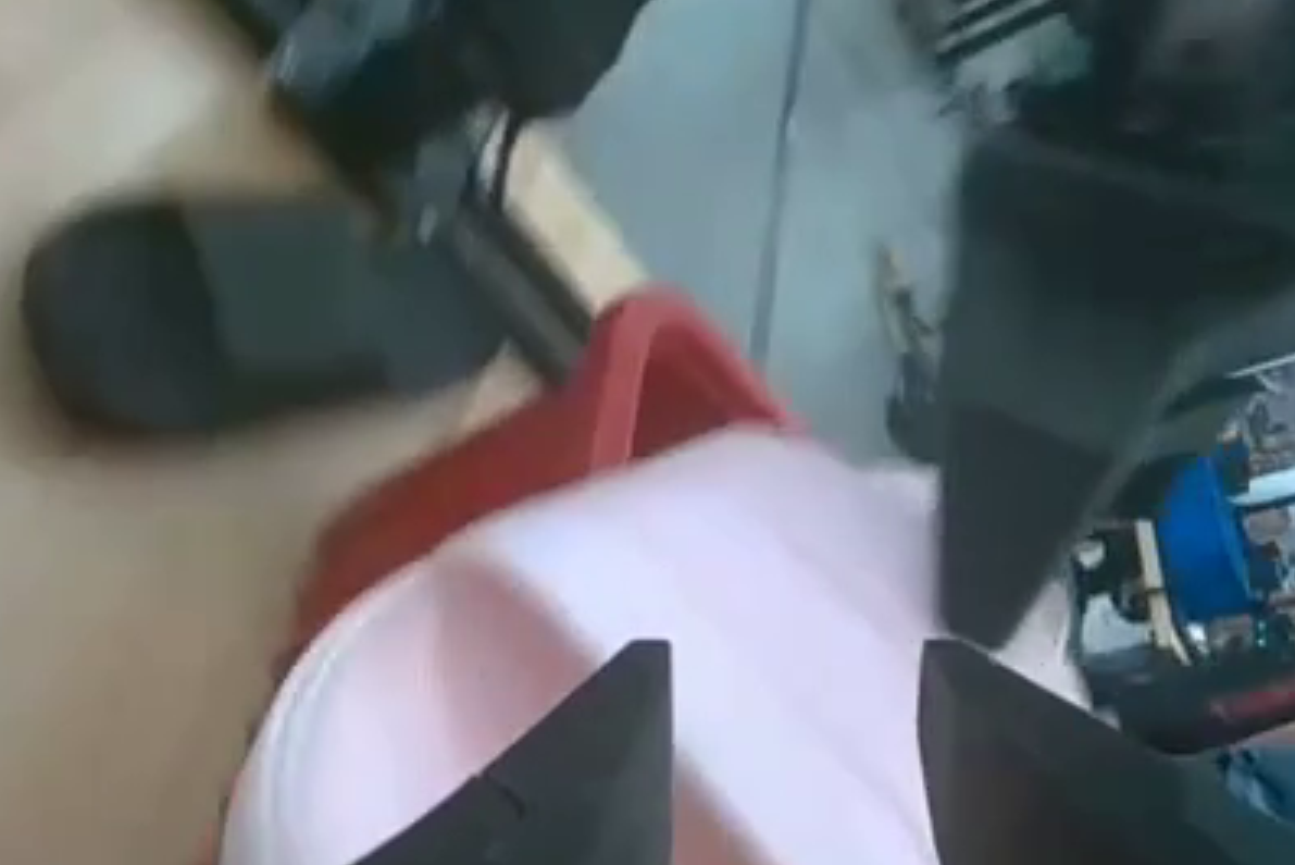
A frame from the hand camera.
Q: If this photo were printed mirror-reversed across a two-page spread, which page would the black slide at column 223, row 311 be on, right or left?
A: right
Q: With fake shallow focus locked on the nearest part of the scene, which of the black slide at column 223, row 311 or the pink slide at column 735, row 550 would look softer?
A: the black slide
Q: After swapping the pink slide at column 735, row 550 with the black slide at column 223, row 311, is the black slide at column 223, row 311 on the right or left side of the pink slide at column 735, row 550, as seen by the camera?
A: right
